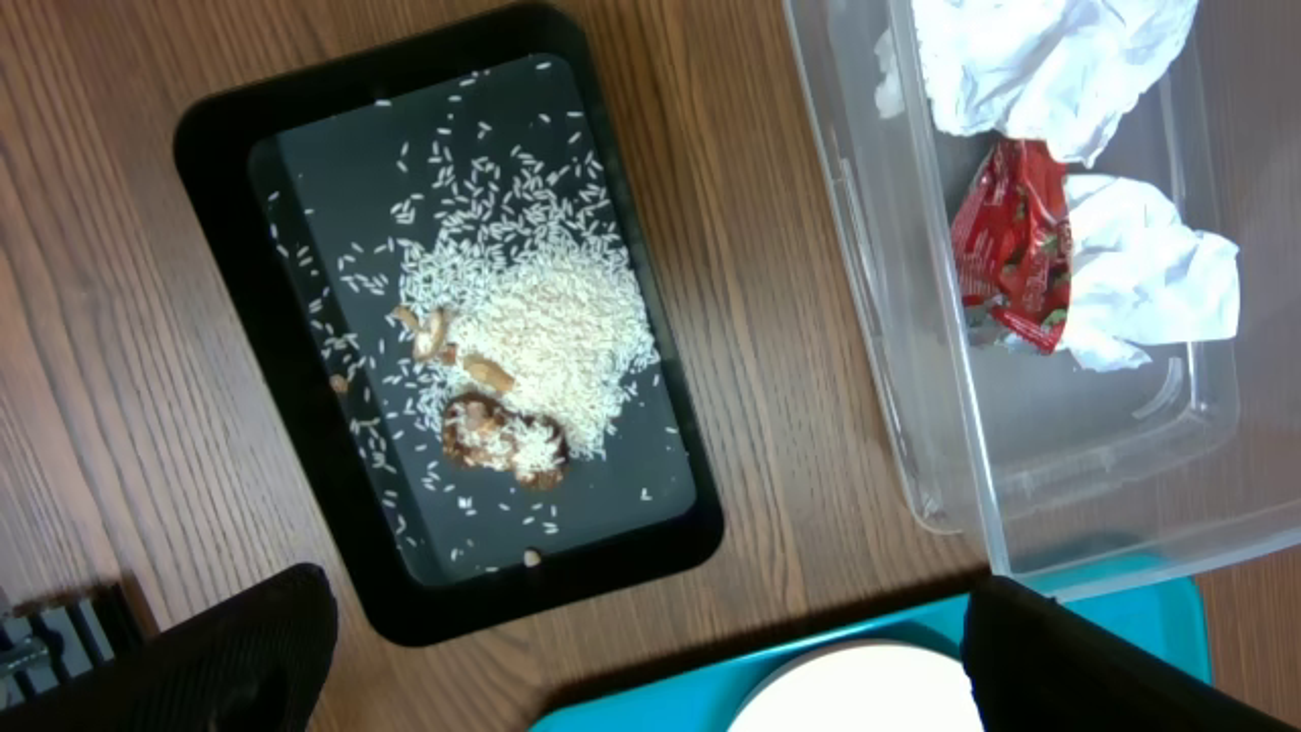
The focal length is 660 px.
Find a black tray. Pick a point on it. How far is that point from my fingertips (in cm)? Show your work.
Where the fingertips would meet: pixel (647, 602), depth: about 9.5 cm
Black tray: pixel (226, 143), depth: about 29.9 cm
Forward = object depth - fingertip depth = 29.9 - 9.5 = 20.4 cm
Right of the fingertips: about -19.5 cm
Down from the fingertips: about -13.7 cm
Total distance = sqrt(forward^2 + right^2 + down^2) = sqrt(20.4^2 + (-19.5)^2 + (-13.7)^2) = 31.4 cm
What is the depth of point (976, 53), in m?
0.30
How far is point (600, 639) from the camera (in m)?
0.38
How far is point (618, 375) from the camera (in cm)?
34.5
